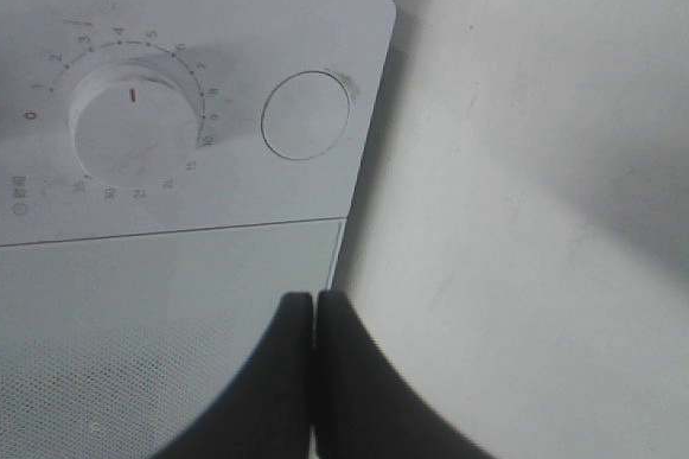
Camera-to-round button range (mm)? Format: JSON
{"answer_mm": 219}
What width must the gripper clear to close on the round button (mm)? Format: JSON
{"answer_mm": 35}
